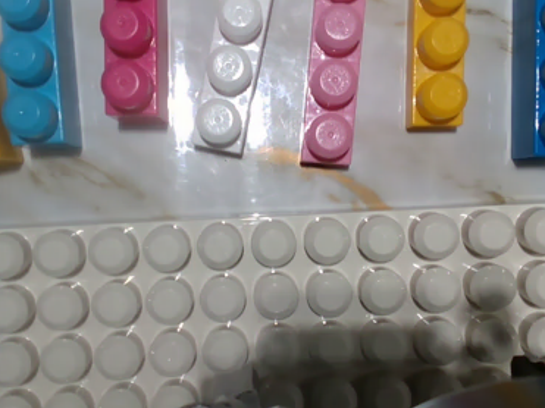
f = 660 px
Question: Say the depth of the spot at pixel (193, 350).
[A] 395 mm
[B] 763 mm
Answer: A

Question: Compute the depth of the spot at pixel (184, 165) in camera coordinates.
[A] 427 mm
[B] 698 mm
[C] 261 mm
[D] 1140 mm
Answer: A

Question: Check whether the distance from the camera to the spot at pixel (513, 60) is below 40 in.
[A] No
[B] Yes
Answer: B

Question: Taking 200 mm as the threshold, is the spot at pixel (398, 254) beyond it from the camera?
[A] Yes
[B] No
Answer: A

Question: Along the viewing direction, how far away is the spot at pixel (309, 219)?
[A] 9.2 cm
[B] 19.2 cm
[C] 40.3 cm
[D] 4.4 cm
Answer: C

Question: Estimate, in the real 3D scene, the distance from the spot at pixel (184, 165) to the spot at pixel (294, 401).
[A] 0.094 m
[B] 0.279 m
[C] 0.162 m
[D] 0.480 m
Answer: C

